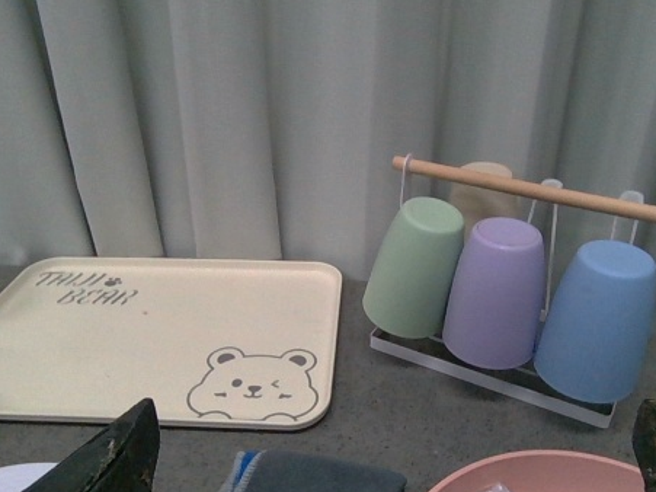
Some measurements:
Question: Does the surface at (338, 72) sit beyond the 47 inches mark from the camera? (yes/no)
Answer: no

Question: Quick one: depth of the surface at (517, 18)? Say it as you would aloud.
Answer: twenty-two inches

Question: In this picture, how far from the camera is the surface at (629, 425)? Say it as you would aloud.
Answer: nineteen inches

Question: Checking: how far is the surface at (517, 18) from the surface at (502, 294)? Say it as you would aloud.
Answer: eleven inches

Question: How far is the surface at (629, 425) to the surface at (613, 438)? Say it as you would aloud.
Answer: one inch

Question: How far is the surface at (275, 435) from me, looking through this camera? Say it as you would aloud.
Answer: nineteen inches

